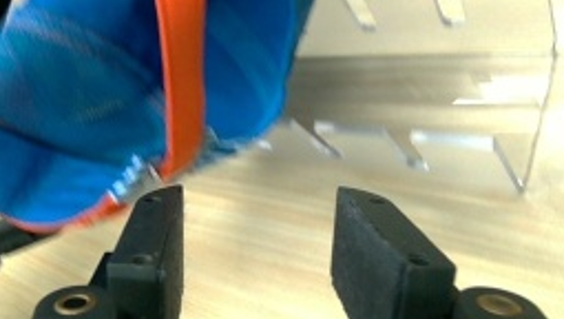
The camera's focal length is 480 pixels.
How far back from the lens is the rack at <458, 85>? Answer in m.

0.239 m

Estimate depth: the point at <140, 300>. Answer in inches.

2.7 in

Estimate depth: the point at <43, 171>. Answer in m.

0.168 m

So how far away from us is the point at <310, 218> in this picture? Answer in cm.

26.1 cm

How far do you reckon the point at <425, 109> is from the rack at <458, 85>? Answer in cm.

1.8 cm

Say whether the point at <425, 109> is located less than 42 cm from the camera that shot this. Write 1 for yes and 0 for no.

1

